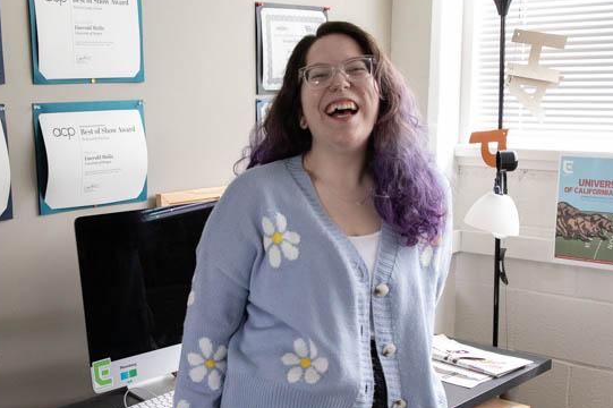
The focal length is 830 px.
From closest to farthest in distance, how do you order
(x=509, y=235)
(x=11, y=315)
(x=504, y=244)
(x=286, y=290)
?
(x=286, y=290) < (x=11, y=315) < (x=509, y=235) < (x=504, y=244)

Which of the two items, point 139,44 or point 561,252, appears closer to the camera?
point 139,44

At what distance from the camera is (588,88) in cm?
285

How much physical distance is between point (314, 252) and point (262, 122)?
38 centimetres

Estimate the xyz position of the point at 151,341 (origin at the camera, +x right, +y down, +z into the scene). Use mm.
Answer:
(-366, 325, 1927)

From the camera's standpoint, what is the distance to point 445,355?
2419mm

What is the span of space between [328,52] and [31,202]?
2.56 ft

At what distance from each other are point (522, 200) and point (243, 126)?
1025 mm

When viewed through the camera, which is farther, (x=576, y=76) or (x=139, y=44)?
(x=576, y=76)

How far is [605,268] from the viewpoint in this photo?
2.75 meters

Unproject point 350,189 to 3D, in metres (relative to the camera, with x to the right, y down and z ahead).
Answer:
(0.09, -0.03, 1.70)

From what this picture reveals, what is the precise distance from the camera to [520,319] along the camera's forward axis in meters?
2.98

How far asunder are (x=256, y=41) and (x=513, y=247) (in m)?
1.14

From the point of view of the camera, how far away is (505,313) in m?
3.00

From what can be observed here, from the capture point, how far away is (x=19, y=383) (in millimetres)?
1906

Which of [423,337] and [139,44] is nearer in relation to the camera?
[423,337]

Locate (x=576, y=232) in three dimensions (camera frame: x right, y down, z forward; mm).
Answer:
(844, 93, 2781)

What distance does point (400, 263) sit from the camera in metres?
1.65

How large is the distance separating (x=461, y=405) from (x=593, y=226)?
0.95 metres

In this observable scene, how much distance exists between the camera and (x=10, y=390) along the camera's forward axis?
189 centimetres

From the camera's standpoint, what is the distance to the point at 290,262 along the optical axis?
156 centimetres

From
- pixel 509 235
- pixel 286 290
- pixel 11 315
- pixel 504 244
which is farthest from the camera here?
pixel 504 244

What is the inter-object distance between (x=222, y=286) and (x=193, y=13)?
995 mm
